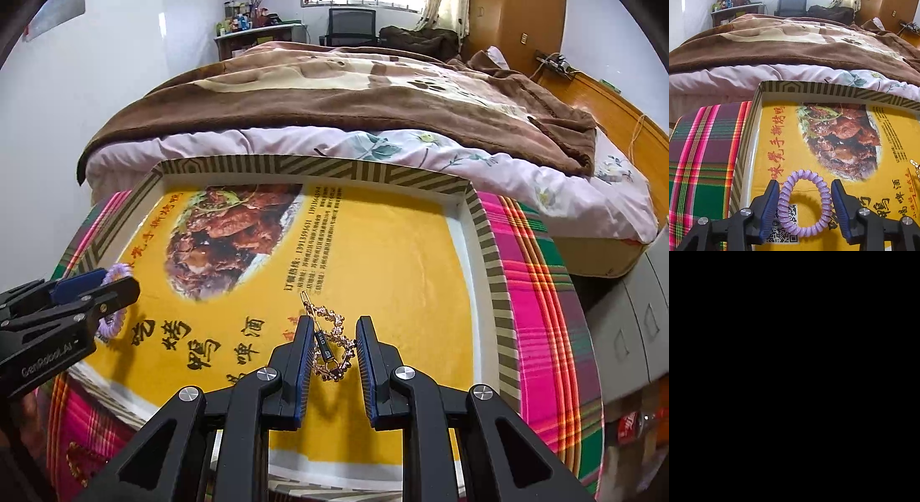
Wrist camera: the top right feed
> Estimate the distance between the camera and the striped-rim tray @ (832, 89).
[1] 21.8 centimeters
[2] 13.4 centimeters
[1] 21.8 centimeters
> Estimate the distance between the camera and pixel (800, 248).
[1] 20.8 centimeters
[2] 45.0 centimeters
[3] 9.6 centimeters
[3] 9.6 centimeters
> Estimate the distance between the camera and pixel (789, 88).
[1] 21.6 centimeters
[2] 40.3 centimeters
[1] 21.6 centimeters
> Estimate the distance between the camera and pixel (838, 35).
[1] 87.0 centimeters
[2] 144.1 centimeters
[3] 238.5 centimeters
[1] 87.0 centimeters
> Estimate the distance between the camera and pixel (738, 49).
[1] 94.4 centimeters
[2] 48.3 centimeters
[2] 48.3 centimeters
